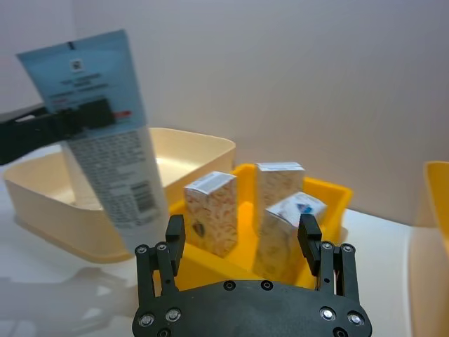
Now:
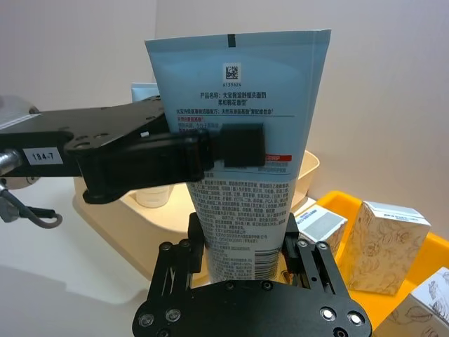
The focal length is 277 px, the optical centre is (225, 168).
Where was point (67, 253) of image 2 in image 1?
[11, 257]
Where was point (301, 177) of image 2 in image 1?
[218, 158]
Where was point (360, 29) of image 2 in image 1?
[241, 31]
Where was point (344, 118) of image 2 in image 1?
[246, 104]
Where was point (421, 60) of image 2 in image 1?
[287, 49]
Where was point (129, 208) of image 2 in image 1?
[58, 202]
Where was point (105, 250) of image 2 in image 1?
[47, 248]
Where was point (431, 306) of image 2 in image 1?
[278, 213]
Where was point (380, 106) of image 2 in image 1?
[269, 89]
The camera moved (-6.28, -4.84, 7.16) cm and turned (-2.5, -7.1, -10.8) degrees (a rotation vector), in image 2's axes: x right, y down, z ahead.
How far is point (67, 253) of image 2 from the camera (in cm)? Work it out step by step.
Match in image 1: (11, 257)
Lens distortion: small
Corrected for the turn = (11, 257) rotated by (2.5, 7.1, 10.8) degrees = (53, 203)
Shift in y = 203 − 253 = -50 px
Pixels from centre = 203 − 168 = 35 px
Depth = (focal length × move down − pixels from centre × move ahead) ÷ shift = (277 × (-4.84) − 35 × 7.16) ÷ (-50) = (-1340.68 − 250.6) ÷ (-50) = -1591.28 ÷ (-50) = 31.8 cm
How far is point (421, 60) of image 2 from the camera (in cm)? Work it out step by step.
Match in image 1: (287, 49)
Lens distortion: small
Corrected for the turn = (287, 49) rotated by (2.5, 7.1, 10.8) degrees = (350, 47)
Shift in x = 350 − 421 = -71 px
Pixels from centre = 350 − 225 = 125 px
Depth = (focal length × move right − pixels from centre × move ahead) ÷ shift = (277 × (-6.28) − 125 × 7.16) ÷ (-71) = (-1739.56 − 895) ÷ (-71) = -2634.56 ÷ (-71) = 37.1 cm
